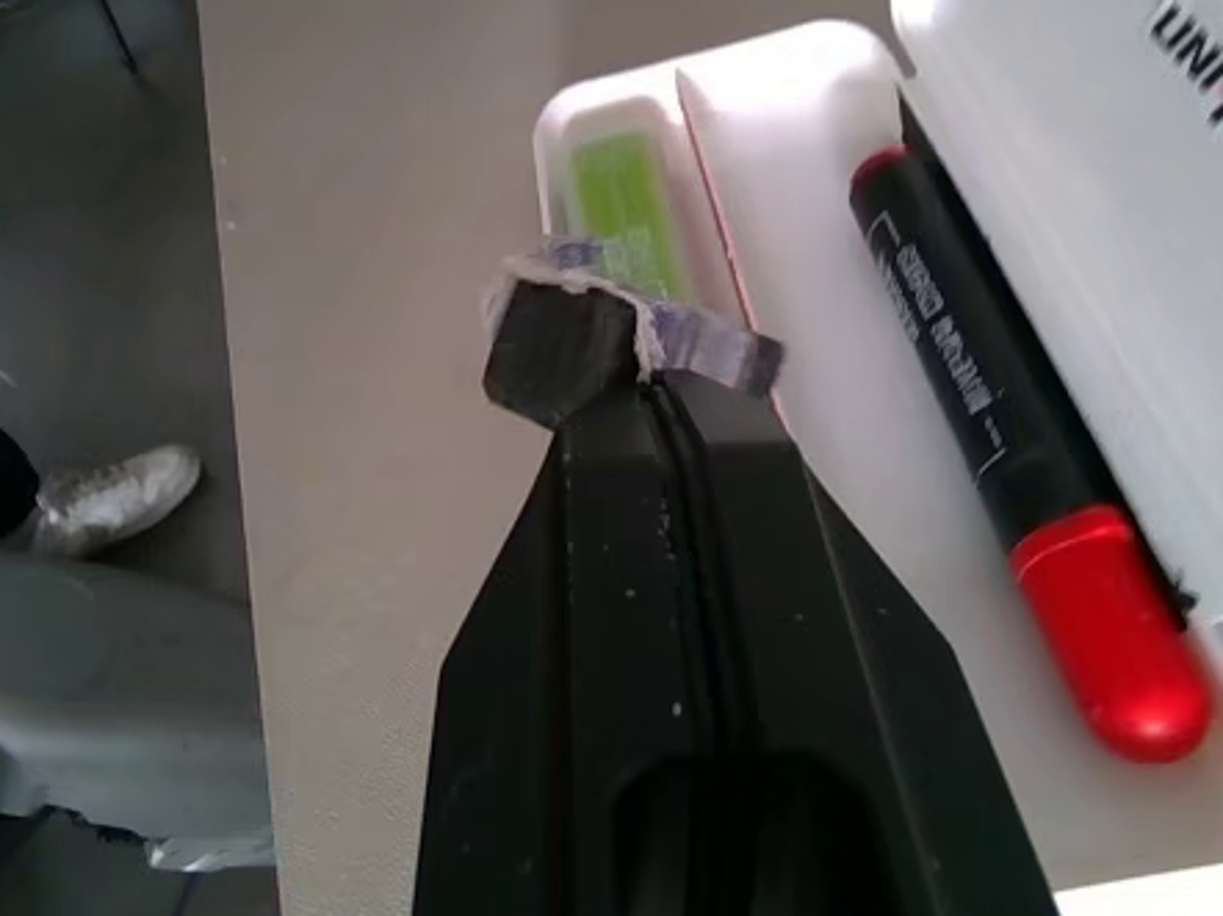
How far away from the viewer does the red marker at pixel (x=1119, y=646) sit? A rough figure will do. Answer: approximately 16 cm
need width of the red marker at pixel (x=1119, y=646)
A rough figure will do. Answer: approximately 2 cm
